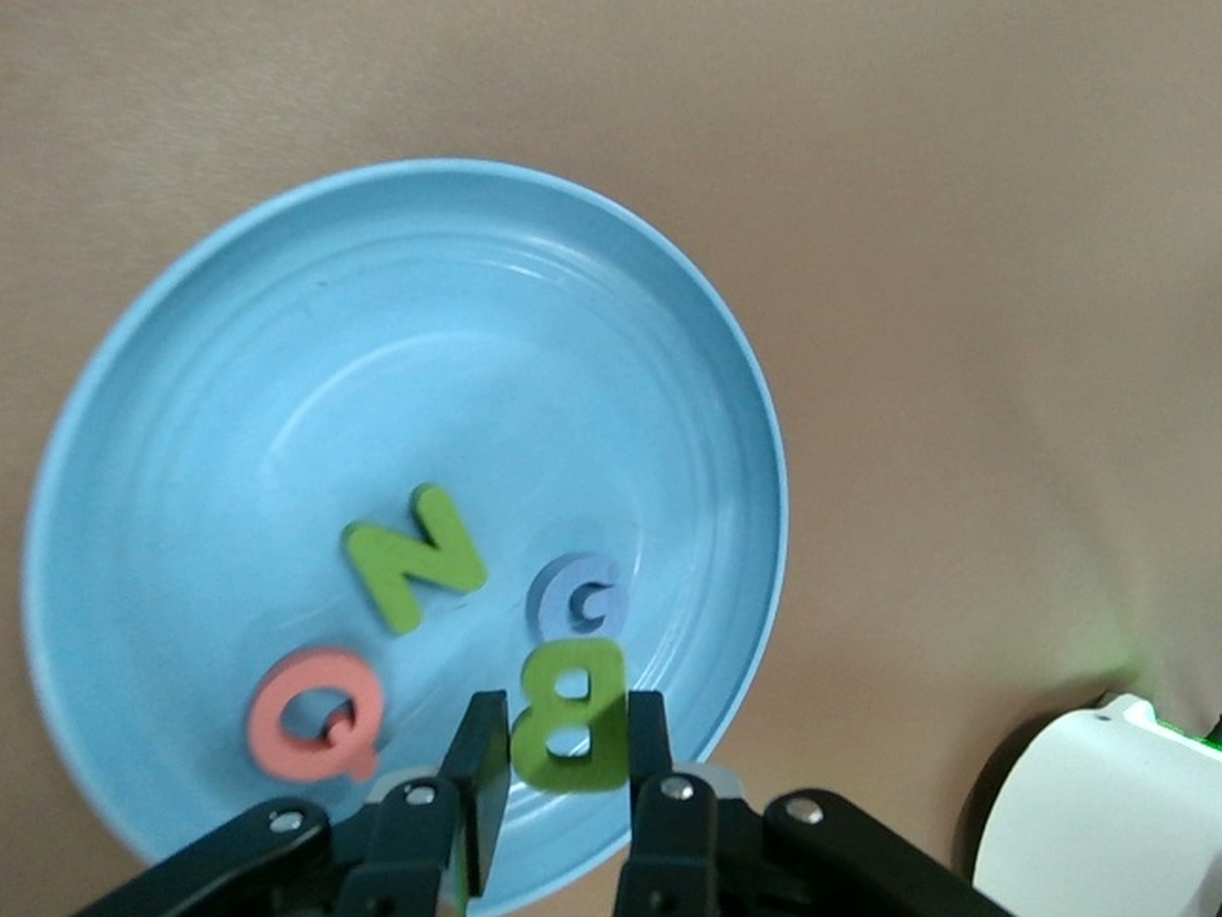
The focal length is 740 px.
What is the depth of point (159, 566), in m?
0.170
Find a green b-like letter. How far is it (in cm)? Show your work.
Location: (592, 772)
Edge pixels: (569, 640), (569, 791)
Size in the image = 791 - 640 = 151 px
Actual size ≈ 3.0 cm
Distance from the camera = focal length * actual size / size in the image = 740 * 3.0 / 151 = 14.7 cm
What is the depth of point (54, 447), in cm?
14.1
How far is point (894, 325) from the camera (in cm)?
29.6
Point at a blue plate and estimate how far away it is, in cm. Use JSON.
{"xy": [478, 329], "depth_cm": 20.5}
